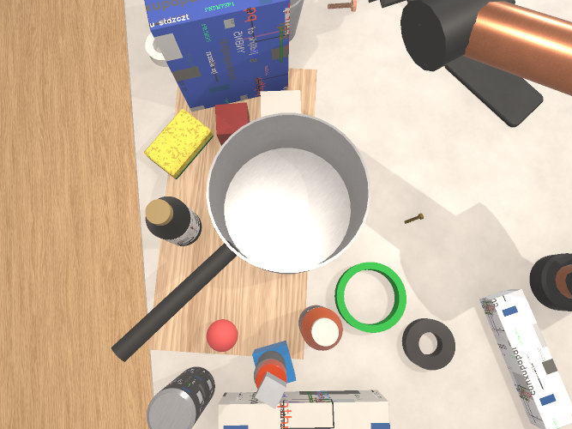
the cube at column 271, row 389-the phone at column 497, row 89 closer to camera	The cube.
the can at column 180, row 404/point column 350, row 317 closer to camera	The can at column 180, row 404.
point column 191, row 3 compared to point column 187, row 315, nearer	Point column 191, row 3.
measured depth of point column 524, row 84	0.635 metres.
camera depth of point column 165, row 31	0.439 metres.
